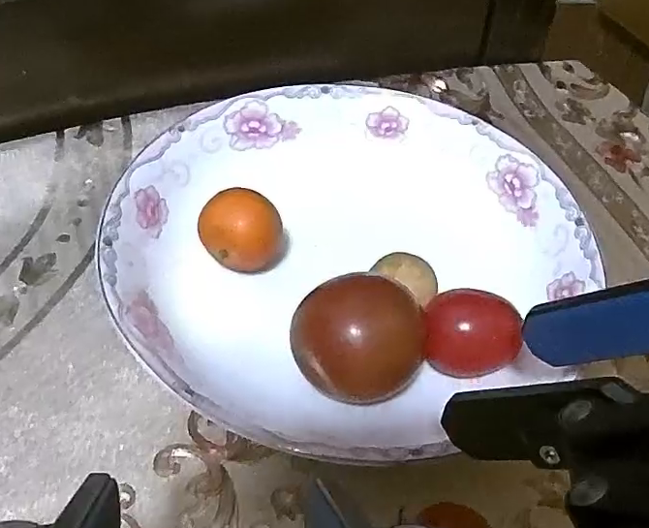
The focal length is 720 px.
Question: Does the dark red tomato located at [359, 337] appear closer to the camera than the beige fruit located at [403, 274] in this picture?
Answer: yes

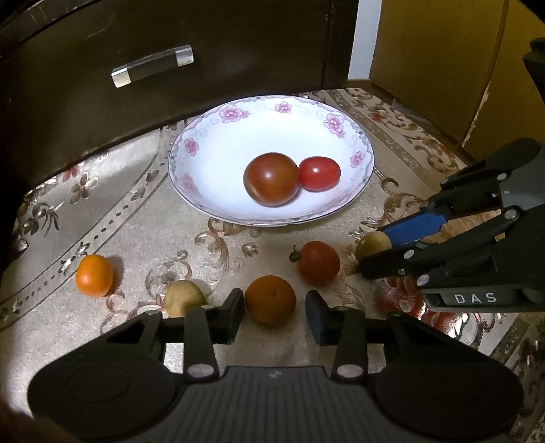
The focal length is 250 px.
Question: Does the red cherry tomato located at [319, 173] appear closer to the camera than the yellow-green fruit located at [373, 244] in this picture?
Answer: no

